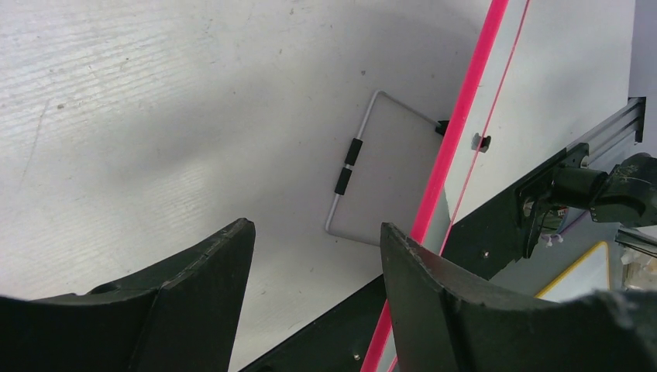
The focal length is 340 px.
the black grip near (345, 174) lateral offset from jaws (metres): right by 0.023
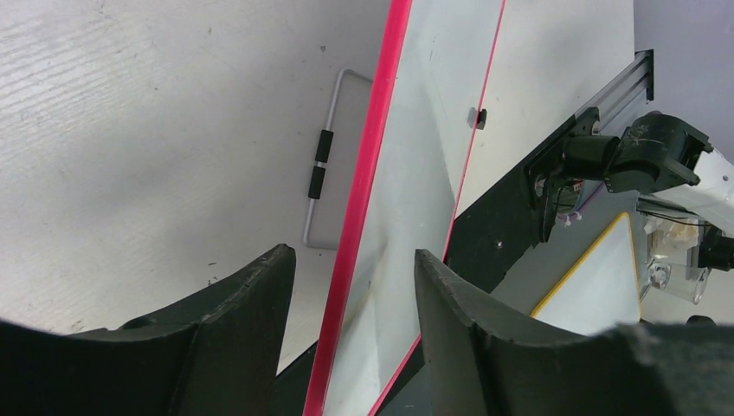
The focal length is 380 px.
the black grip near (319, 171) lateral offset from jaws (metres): left by 0.034
